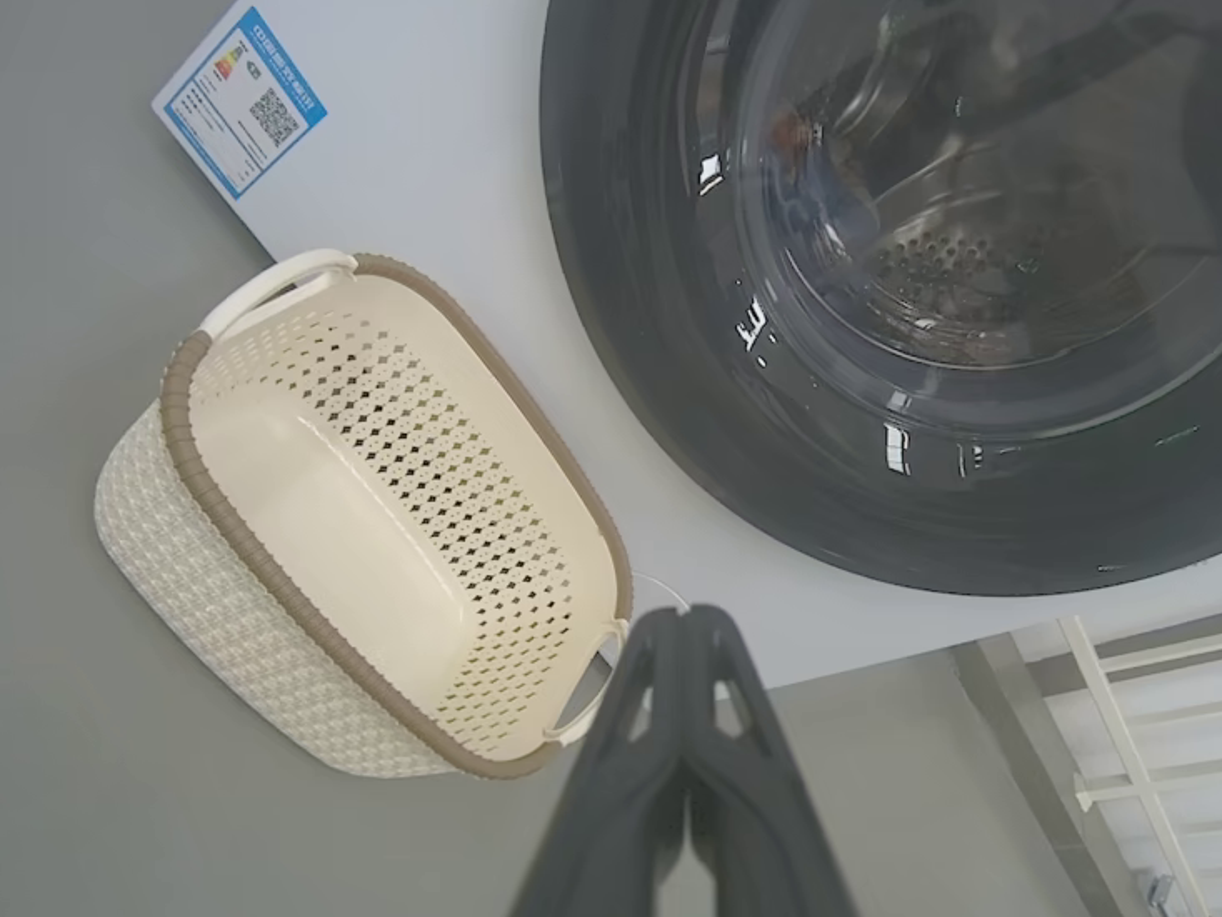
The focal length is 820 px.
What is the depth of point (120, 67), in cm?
50.7
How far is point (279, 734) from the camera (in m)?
0.462
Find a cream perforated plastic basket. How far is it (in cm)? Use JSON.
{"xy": [354, 522], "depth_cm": 55.6}
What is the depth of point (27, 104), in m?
0.450
